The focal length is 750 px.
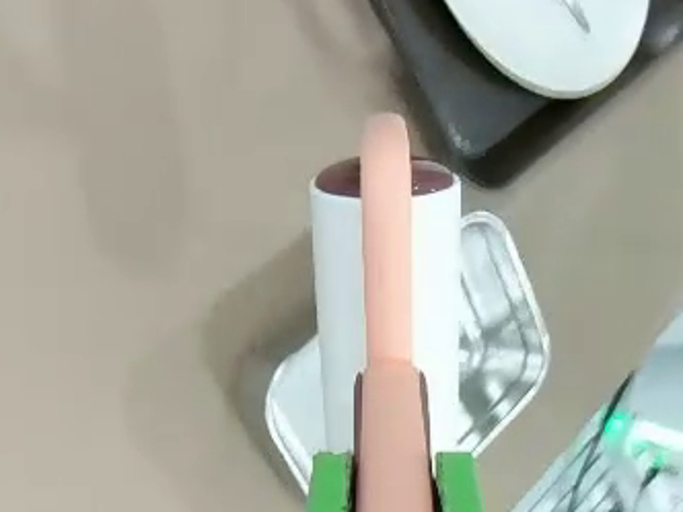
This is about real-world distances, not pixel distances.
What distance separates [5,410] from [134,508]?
87 millimetres

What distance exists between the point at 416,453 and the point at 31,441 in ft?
0.85

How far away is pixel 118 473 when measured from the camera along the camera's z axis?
1.185 feet

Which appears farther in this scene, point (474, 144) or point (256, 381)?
point (474, 144)

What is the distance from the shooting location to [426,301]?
19.6cm

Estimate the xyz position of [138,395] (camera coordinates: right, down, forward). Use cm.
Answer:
(-10.3, 7.0, 36.7)

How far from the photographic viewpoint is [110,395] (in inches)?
14.10

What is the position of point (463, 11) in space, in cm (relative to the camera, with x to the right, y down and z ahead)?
(7.4, -15.3, 44.5)

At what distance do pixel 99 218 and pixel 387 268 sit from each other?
0.740ft

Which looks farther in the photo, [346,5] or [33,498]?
[346,5]

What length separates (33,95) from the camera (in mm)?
331

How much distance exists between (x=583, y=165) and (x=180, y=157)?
32.1 centimetres

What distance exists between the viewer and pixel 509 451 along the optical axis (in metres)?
0.52

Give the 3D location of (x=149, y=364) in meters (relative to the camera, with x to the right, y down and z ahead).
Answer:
(-0.098, 0.055, 0.370)

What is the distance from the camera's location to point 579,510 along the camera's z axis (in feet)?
2.67

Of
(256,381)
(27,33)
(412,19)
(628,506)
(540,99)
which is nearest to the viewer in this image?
(27,33)

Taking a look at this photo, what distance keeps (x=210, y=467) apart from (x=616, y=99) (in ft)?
1.39

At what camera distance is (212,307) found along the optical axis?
0.39 m

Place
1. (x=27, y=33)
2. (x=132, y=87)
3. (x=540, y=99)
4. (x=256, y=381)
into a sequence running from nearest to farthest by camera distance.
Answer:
1. (x=27, y=33)
2. (x=132, y=87)
3. (x=256, y=381)
4. (x=540, y=99)

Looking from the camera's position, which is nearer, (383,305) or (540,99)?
(383,305)

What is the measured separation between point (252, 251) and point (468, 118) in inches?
6.94

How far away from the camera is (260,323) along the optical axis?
0.40 meters

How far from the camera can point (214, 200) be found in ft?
1.27
